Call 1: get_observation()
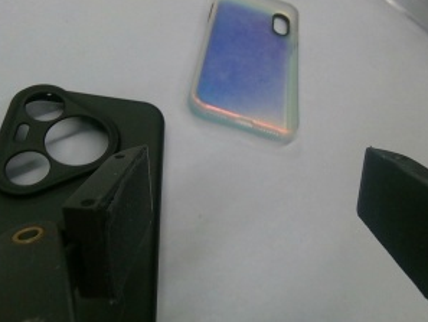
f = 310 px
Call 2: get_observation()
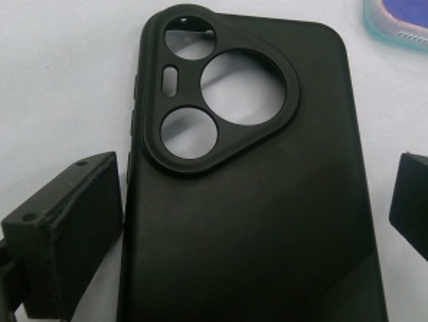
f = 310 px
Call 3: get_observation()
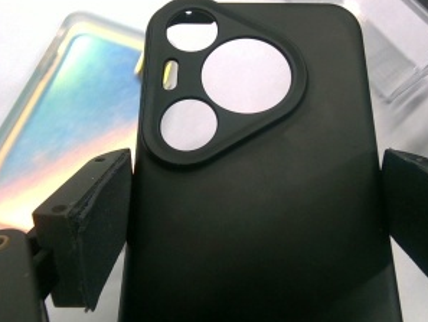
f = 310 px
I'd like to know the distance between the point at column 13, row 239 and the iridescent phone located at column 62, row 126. 0.129 m.
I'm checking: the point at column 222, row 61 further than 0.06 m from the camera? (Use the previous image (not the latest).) Yep.
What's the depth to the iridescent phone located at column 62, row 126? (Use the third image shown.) 0.178 m.
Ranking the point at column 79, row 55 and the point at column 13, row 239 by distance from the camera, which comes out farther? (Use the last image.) The point at column 79, row 55.
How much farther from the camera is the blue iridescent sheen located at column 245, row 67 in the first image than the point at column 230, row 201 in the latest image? 0.142 m.
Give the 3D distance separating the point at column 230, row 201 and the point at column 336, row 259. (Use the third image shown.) 0.033 m.
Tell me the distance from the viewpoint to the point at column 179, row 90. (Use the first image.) 0.205 m.
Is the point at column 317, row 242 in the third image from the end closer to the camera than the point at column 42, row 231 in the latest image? Nope.
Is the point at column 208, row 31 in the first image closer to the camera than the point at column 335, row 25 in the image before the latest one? Nope.
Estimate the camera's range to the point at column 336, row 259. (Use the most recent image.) 0.084 m.
